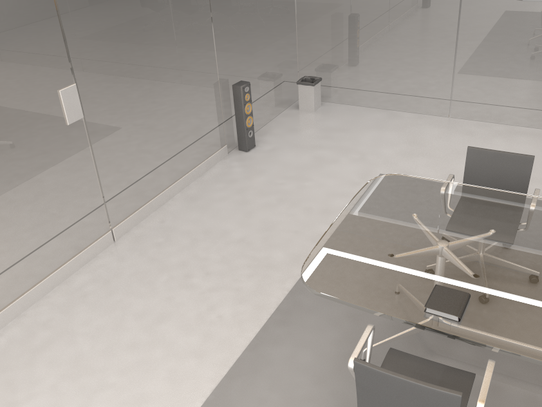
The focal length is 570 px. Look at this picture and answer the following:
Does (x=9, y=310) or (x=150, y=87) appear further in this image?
(x=150, y=87)

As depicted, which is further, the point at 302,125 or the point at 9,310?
the point at 302,125

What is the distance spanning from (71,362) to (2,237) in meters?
0.92

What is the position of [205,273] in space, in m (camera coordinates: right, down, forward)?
(-0.48, 0.51, 4.16)

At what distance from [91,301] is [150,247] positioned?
2.27ft

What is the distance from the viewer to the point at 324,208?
4831mm

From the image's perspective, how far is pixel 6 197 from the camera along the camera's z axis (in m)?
3.61

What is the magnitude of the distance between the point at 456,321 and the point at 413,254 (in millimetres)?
520

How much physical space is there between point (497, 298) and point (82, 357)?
7.91ft

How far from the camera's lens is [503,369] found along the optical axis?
321cm

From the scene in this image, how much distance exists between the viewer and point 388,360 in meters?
2.75

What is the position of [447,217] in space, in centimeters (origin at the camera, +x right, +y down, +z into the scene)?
(101, 8, 326)

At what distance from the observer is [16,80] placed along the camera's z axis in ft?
11.5

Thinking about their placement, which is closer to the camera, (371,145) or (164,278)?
(164,278)

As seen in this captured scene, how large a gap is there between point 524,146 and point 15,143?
15.0 ft

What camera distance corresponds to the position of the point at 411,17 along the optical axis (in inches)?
237

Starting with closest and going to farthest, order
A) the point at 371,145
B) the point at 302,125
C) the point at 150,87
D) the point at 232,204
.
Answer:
the point at 150,87
the point at 232,204
the point at 371,145
the point at 302,125

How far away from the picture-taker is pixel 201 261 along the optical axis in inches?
169

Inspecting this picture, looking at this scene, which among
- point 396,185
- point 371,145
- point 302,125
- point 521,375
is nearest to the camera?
point 521,375

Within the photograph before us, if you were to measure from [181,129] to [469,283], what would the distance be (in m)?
3.10

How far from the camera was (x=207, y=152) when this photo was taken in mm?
5526

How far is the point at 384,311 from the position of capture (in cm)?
262

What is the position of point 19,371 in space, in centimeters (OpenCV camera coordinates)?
(-151, 101, 343)
